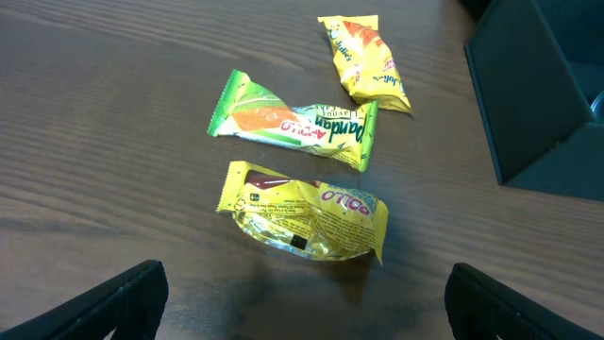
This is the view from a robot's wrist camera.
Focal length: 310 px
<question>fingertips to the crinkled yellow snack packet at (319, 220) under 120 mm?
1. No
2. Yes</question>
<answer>2.</answer>
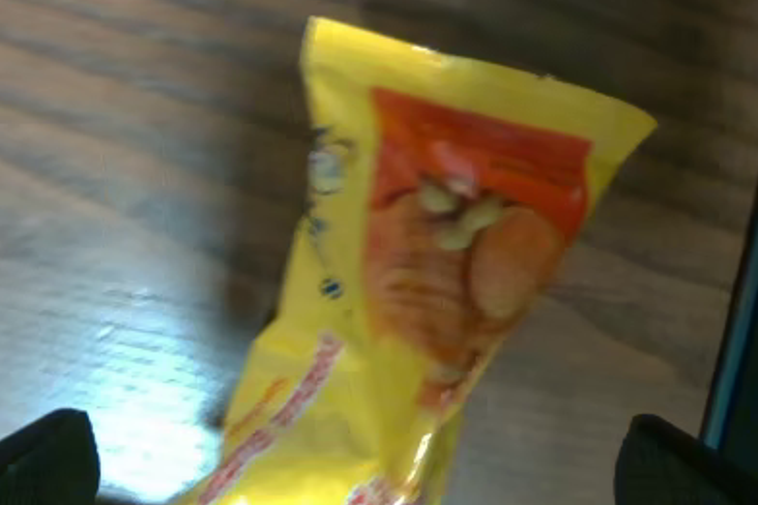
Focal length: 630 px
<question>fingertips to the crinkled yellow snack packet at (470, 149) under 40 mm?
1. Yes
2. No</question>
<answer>2.</answer>
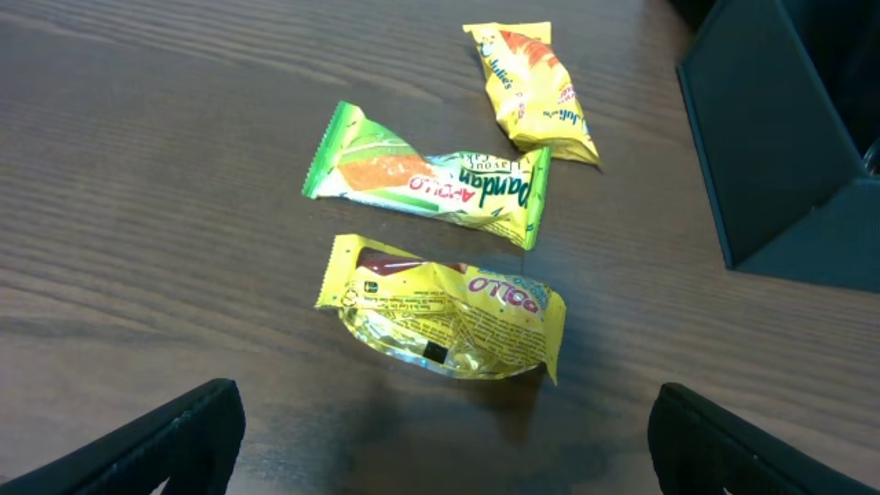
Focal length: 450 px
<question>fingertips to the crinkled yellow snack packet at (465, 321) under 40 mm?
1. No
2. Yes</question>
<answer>1.</answer>
